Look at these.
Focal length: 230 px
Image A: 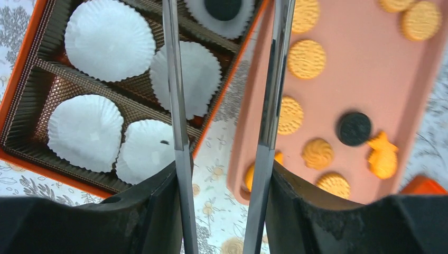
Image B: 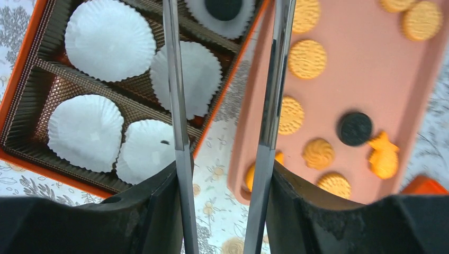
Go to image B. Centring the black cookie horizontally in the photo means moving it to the left.
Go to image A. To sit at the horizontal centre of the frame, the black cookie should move left.
